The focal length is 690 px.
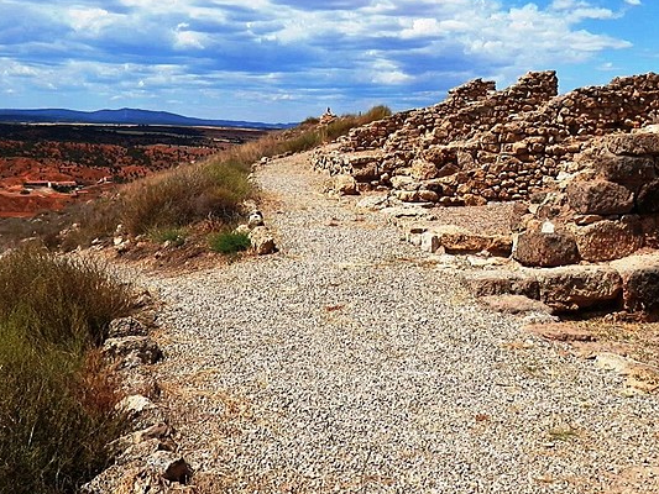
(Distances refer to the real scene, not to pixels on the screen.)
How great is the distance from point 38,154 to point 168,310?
49.2 metres

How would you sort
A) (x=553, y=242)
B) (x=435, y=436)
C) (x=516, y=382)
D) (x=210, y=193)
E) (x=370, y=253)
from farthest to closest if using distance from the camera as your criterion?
(x=210, y=193) > (x=370, y=253) > (x=553, y=242) > (x=516, y=382) > (x=435, y=436)

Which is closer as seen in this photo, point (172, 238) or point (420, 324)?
point (420, 324)

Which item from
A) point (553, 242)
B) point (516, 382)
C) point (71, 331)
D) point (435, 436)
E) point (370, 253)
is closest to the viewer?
point (435, 436)

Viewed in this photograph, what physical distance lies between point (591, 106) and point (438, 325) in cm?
1047

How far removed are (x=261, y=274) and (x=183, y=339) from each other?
8.31 feet

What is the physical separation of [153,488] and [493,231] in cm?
872

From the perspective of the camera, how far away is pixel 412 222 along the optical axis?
12.4m

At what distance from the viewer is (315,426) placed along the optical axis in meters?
5.03

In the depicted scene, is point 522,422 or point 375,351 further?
point 375,351

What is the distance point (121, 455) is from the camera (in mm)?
4513

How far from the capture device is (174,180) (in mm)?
14144

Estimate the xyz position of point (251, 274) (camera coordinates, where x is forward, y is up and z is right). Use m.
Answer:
(9.54, -0.38, -1.06)

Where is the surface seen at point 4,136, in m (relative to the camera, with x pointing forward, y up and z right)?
(71.90, 11.21, -32.78)

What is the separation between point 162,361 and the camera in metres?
6.48

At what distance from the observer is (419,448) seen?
15.4 ft

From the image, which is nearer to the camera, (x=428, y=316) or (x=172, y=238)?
(x=428, y=316)

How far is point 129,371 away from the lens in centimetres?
612

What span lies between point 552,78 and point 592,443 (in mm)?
15241

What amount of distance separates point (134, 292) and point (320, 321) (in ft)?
8.71

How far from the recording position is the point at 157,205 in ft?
43.0

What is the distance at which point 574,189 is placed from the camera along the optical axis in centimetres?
848

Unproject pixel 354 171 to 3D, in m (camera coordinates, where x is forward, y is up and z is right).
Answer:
(17.06, 1.89, 0.62)
